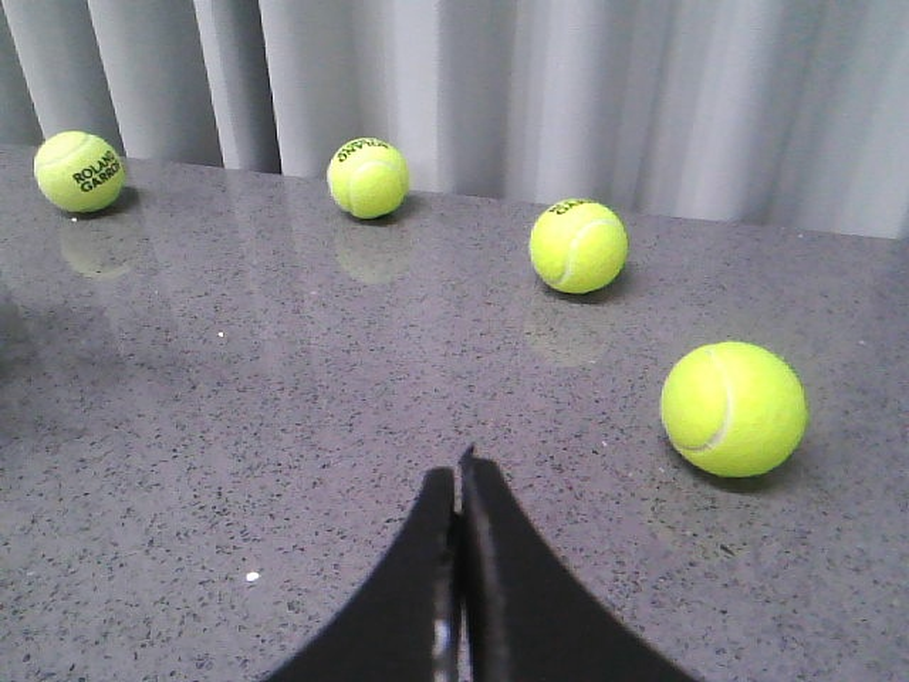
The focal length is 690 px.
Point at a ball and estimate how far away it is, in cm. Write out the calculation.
Location: (733, 405)
Edges: (734, 341), (734, 476)
Apparent span = 476 − 341 = 135 px
Physical span ≈ 6.5 cm
Depth = focal length × physical span / apparent span = 690 × 6.5 / 135 = 33.2 cm
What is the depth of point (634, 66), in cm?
57.6
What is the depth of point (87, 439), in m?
0.372
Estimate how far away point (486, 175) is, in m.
0.660
